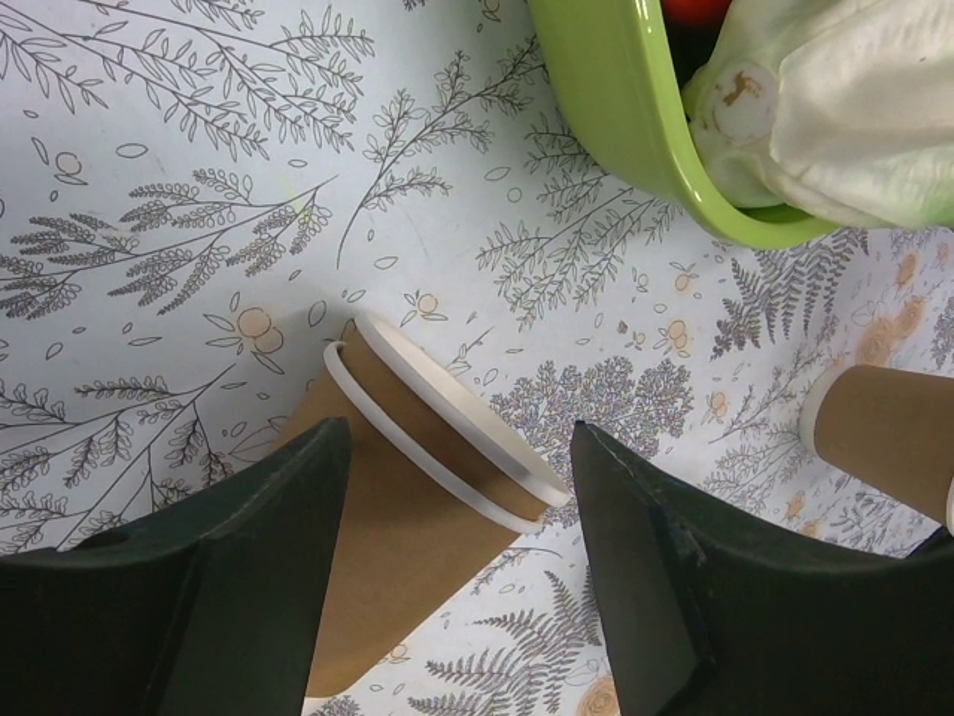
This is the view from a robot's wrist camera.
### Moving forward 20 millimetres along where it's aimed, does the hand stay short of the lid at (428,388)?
Nope

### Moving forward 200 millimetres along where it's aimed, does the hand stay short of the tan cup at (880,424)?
Nope

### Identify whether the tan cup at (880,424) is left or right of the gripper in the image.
right

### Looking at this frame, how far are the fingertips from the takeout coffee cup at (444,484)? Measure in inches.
0.5

